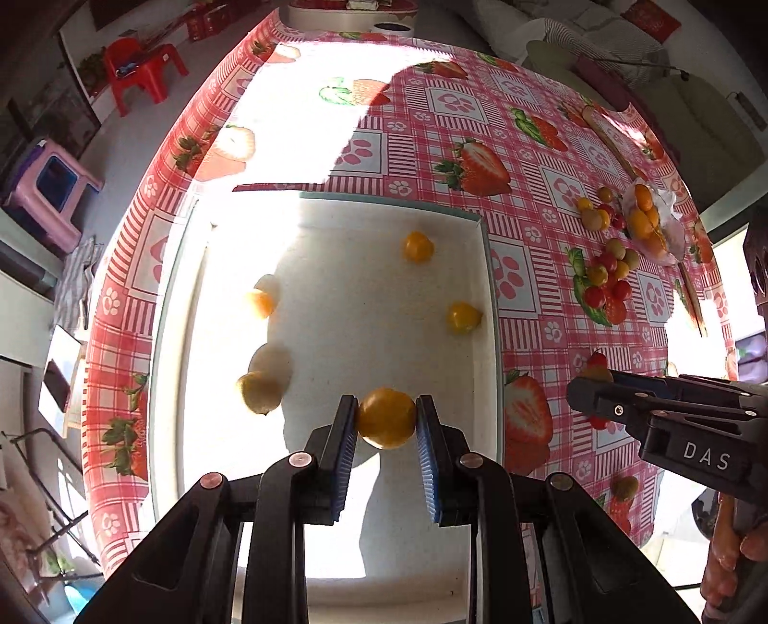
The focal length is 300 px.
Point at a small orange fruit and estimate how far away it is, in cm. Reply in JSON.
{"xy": [417, 247], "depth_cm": 19.8}
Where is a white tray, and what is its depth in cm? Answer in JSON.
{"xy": [358, 319], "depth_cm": 19.4}
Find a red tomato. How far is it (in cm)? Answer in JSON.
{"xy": [622, 291], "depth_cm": 23.2}
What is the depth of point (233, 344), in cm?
17.7
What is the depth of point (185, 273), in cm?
16.5
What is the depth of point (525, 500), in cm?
6.5
